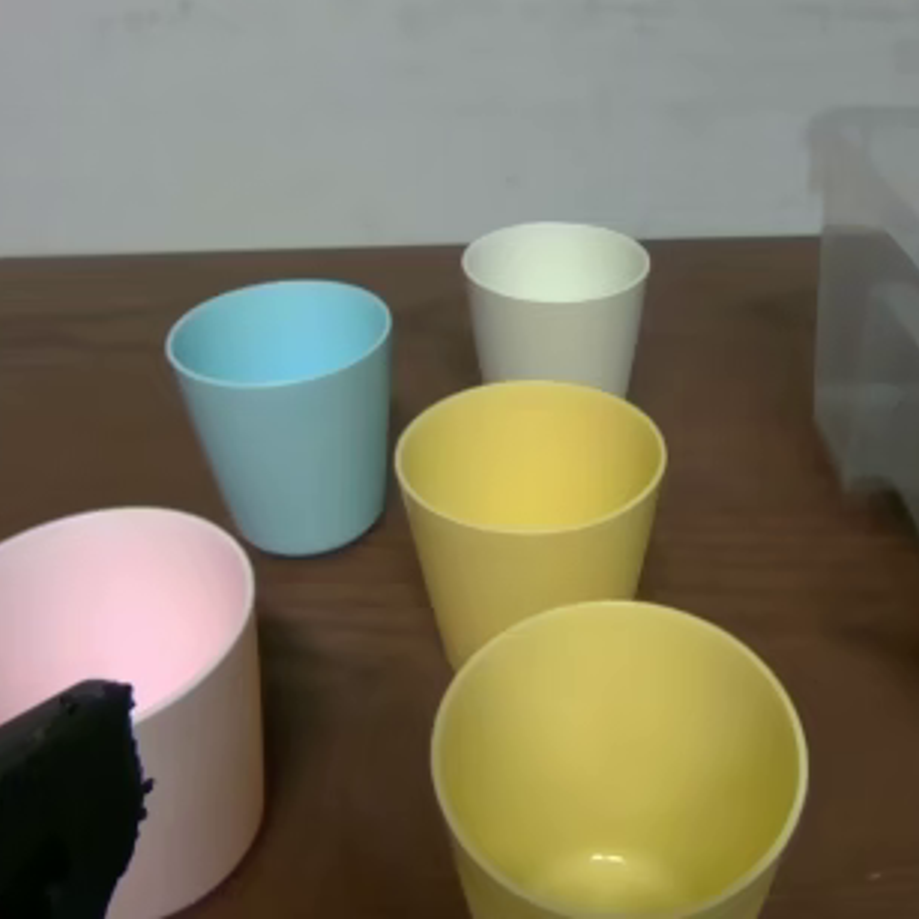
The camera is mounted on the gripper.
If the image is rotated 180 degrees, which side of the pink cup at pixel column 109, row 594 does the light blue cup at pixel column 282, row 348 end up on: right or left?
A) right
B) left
B) left
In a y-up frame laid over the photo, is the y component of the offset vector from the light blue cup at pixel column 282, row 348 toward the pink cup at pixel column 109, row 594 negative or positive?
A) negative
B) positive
A) negative
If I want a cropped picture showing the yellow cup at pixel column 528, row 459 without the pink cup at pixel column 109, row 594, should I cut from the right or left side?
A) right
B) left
B) left
